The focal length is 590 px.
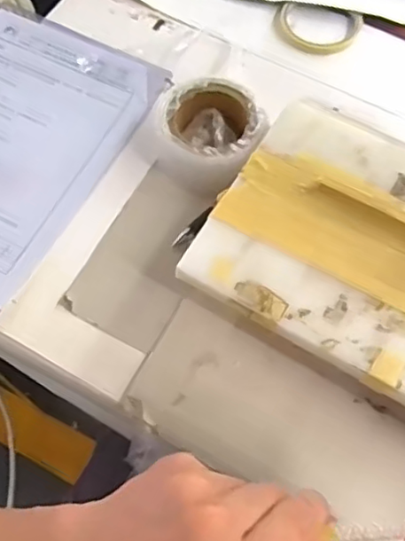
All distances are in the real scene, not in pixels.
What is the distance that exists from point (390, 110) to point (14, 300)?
0.42 meters

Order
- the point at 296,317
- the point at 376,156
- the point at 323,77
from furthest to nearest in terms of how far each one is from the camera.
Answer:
the point at 323,77
the point at 376,156
the point at 296,317

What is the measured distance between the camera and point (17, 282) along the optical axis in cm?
50.5

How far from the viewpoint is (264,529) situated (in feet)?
0.89

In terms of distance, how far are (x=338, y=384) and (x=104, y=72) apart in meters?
0.38

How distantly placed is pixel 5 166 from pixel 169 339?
0.23 m

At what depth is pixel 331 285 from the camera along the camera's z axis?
18.11 inches

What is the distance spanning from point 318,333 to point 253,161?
0.15 meters

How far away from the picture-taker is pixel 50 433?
3.774 ft

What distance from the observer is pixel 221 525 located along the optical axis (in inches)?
10.09

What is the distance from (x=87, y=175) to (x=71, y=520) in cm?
33.7

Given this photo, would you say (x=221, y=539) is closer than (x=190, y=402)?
Yes

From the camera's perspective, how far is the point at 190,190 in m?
0.54

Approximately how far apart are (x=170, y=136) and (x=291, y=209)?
0.433ft

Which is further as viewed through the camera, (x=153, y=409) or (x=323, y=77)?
(x=323, y=77)

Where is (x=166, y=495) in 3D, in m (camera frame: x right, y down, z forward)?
(-0.017, 0.102, 0.272)

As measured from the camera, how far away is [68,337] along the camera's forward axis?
1.607 ft

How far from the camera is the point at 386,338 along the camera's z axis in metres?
0.44

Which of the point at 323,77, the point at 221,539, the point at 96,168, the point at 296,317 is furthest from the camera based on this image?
the point at 323,77

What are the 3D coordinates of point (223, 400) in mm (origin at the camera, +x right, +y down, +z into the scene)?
(16, 103, 480)

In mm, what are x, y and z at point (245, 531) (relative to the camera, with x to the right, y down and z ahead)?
(19, 116, 268)

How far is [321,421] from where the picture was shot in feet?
1.58
